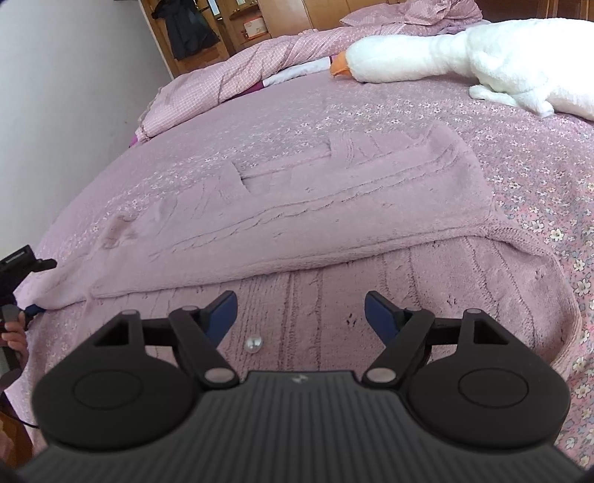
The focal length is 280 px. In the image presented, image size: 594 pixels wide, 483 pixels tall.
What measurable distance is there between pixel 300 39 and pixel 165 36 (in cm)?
291.9

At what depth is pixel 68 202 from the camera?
145.0 cm

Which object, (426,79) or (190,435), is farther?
(426,79)

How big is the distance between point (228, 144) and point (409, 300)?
1.488ft

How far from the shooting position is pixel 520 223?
6.61 inches

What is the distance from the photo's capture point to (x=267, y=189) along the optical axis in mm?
319

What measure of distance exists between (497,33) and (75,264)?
0.83 metres

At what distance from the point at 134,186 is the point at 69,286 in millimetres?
280

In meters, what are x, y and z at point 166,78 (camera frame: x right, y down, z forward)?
(-1.711, -1.924, 2.803)

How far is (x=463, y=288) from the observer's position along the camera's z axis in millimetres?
150

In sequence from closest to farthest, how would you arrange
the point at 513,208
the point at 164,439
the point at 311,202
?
1. the point at 164,439
2. the point at 513,208
3. the point at 311,202

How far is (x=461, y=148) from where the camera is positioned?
237 millimetres

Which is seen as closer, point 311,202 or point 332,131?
point 311,202

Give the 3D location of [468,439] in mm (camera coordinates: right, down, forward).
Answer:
(31, 38, 32)

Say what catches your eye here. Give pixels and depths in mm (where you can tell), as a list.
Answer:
- pale pink cable-knit cardigan (334, 207)
- white plush goose (482, 62): 317 mm
- silvery button (253, 343): 169 mm

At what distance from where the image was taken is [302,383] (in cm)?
5.4

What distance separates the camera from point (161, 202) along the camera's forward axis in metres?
0.39

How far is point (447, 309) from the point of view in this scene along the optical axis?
14.5 cm
